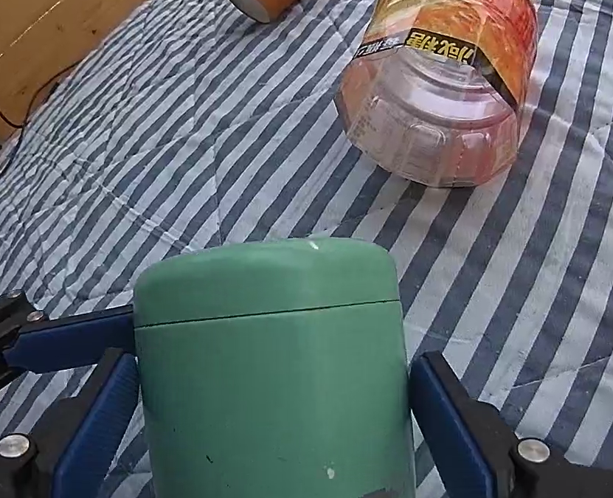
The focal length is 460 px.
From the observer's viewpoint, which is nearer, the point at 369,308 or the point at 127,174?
the point at 369,308

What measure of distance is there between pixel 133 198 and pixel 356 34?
193mm

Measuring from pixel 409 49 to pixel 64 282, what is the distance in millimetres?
246

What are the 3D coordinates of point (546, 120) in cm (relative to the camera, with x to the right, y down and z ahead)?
(12.3, -6.4, 20.2)

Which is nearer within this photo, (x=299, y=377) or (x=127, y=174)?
(x=299, y=377)

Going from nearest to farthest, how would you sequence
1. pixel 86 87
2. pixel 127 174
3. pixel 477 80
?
pixel 477 80 < pixel 127 174 < pixel 86 87

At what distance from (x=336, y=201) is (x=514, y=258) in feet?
0.301

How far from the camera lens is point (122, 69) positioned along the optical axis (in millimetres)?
417

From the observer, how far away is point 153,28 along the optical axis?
1.477 feet

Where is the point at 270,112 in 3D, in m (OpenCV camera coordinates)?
(-0.023, -0.088, 0.284)

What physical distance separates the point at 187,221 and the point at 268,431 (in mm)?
187

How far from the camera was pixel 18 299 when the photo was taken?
14.1cm

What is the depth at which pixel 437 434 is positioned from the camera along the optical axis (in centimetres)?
9.1

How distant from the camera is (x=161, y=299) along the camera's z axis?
99 mm

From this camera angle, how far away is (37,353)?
0.124m

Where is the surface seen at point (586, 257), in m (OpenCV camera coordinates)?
(0.116, 0.004, 0.162)

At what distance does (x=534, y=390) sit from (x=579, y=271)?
52mm

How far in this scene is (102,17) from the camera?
516mm

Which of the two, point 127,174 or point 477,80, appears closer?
point 477,80

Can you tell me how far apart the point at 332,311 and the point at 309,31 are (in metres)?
0.291

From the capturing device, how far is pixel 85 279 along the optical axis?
0.261 m

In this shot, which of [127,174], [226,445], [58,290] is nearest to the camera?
[226,445]

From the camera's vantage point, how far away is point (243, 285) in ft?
0.297
